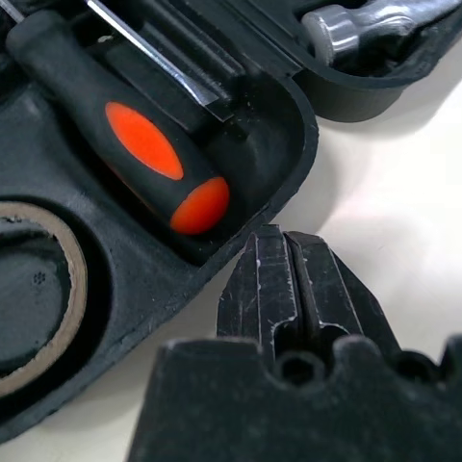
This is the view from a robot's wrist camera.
Need the orange-and-black handle's length. Give it in meters. Digits only.
0.096
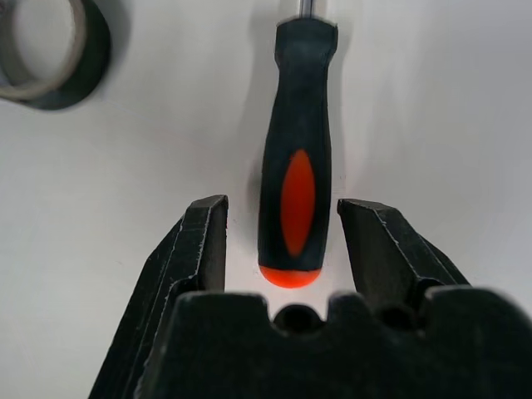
Need the screwdriver handle's length. Give it in meters. Digits only.
0.090
